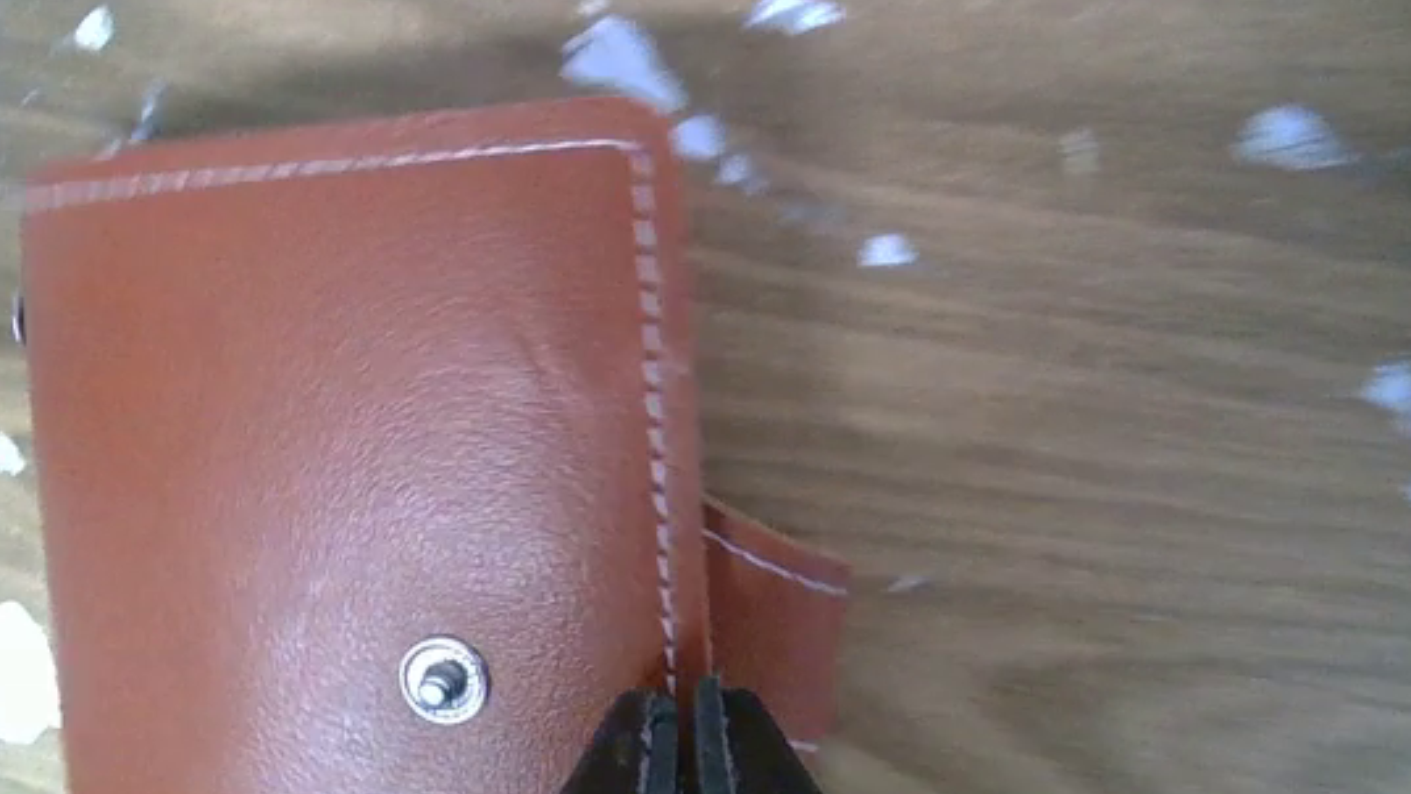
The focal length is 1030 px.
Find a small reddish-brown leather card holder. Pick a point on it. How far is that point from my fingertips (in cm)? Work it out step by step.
Where the fingertips would meet: pixel (687, 749), depth ≈ 9.6 cm
Small reddish-brown leather card holder: pixel (366, 372), depth ≈ 9.6 cm
Forward = object depth − fingertip depth = 9.6 − 9.6 = 0.0 cm
Right of the fingertips ≈ -3.0 cm
Down from the fingertips ≈ -3.5 cm
Total distance = √(forward² + right² + down²) = √(0.0² + (-3.0)² + (-3.5)²) = 4.6 cm
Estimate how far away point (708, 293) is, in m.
0.110
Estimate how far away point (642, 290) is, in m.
0.090
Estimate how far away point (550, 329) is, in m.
0.091
